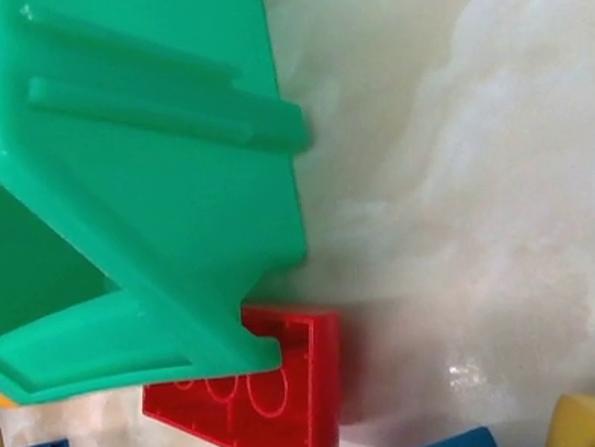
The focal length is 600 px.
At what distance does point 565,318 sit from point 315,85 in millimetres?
81

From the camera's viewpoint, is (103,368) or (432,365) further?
(103,368)

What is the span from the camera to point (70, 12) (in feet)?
0.361

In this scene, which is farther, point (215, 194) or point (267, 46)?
point (267, 46)

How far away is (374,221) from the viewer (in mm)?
136

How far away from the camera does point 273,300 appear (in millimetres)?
159

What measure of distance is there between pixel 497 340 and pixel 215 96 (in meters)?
0.077

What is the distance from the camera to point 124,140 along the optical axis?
113mm

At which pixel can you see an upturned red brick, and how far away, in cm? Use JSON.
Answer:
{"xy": [288, 399], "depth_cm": 12.6}

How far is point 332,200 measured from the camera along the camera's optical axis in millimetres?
146

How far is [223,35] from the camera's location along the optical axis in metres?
0.146

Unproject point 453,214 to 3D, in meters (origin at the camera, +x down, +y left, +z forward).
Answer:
(-0.002, -0.031, 0.121)

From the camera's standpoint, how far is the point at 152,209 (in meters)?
0.114

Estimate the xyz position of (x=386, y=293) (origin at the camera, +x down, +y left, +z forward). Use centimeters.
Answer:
(1.5, -1.9, 13.2)

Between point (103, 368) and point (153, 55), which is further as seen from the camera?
point (103, 368)

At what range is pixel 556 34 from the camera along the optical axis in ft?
0.353

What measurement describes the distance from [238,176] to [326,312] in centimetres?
3.7

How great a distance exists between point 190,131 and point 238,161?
1.6 cm
